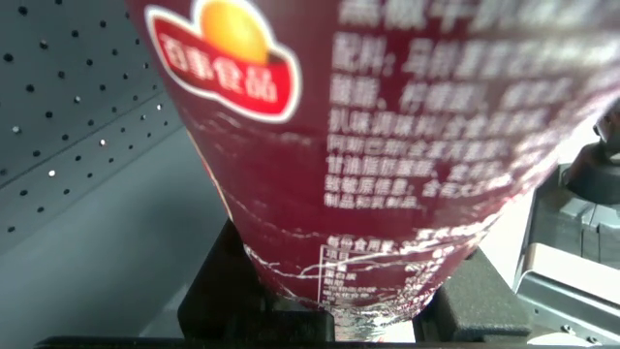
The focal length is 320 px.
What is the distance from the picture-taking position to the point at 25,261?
0.284 metres

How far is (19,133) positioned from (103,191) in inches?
3.87

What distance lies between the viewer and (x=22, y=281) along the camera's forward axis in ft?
0.915

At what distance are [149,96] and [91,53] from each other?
74mm

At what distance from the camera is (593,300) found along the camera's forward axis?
0.394m

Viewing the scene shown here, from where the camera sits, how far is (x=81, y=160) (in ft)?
1.006

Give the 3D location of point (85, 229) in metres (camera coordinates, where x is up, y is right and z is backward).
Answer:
(-0.050, -0.227, -0.319)

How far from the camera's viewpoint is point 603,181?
47.7 cm

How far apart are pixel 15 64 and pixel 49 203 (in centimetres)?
12.8

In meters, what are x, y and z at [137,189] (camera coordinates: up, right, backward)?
(-0.011, -0.194, -0.354)

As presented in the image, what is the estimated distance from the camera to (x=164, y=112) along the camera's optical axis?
0.370 meters

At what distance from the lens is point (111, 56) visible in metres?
0.290

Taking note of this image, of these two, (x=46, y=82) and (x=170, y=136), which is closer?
(x=46, y=82)

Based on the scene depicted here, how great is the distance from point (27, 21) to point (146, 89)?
115 millimetres

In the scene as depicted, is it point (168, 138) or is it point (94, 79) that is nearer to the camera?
point (94, 79)

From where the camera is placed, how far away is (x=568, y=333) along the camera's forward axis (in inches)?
16.07

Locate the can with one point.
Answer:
(368, 145)
